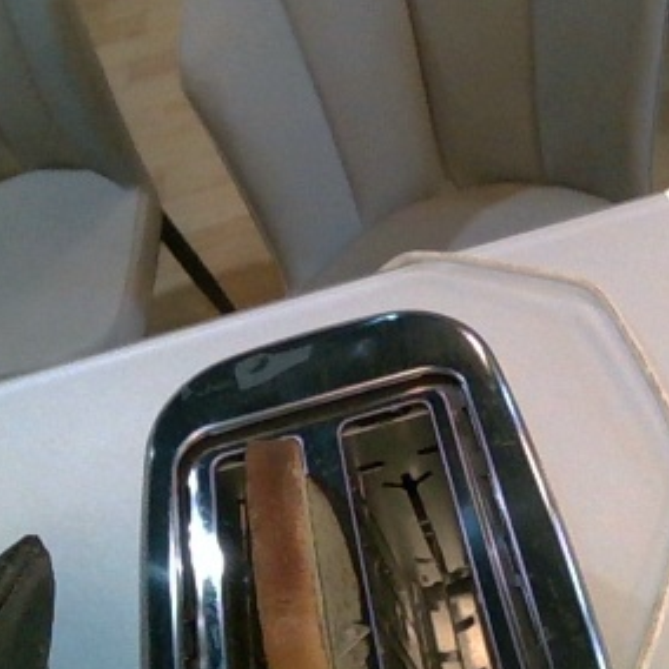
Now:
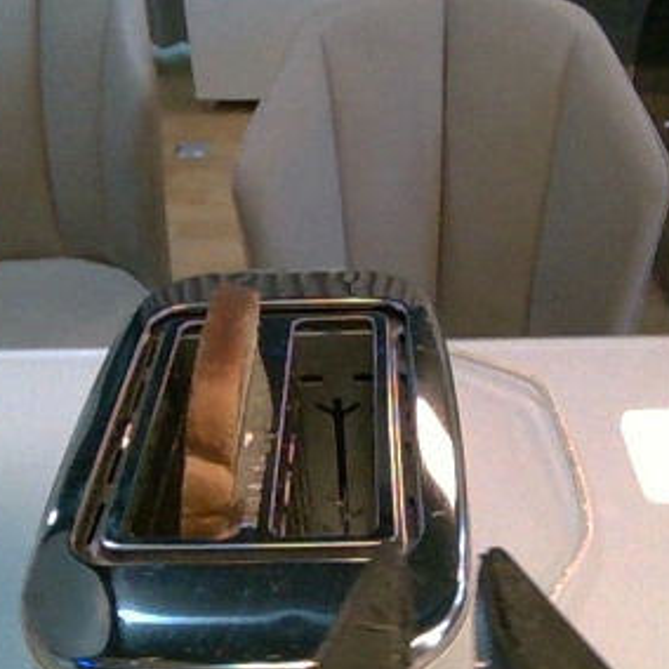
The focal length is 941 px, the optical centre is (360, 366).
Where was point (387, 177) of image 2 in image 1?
[348, 19]
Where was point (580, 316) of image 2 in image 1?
[596, 118]
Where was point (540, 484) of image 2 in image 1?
[624, 416]
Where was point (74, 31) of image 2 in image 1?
out of view
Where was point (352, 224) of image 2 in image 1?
[323, 83]
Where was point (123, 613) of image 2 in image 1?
out of view
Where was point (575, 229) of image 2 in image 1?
[573, 24]
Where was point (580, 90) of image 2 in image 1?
out of view
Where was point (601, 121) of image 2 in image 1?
out of view
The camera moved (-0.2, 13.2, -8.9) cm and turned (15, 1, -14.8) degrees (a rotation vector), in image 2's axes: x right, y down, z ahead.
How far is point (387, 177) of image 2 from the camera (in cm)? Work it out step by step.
In image 1: (348, 19)
Lens distortion: small
Corrected for the turn = (348, 19) rotated by (-15, -1, 14.8) degrees = (386, 283)
Parallax in y = 283 - 177 = 106 px
Pixels from centre = 283 - 366 = -83 px
Depth = (focal length · move down - pixels from centre · move ahead) / parallax = (941 · 13.2 - (-83) · (-8.9)) / 106 = (12421.2 - 738.7) / 106 = 11682.5 / 106 = 110.2 cm
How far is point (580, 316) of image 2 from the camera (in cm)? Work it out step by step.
In image 1: (596, 118)
Lens distortion: small
Corrected for the turn = (596, 118) rotated by (-15, -1, 14.8) degrees = (596, 431)
Parallax in y = 431 - 316 = 115 px
Pixels from centre = 431 - 366 = 65 px
Depth = (focal length · move down - pixels from centre · move ahead) / parallax = (941 · 13.2 - 65 · (-8.9)) / 115 = (12421.2 - (-578.5)) / 115 = 12999.7 / 115 = 113.0 cm
